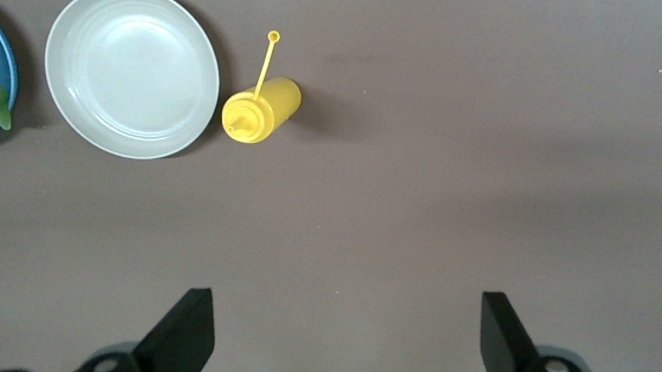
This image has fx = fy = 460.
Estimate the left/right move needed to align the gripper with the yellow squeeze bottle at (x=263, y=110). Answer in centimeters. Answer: 9.1 cm left
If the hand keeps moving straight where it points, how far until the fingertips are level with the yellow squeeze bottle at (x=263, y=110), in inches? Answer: 9.8 in
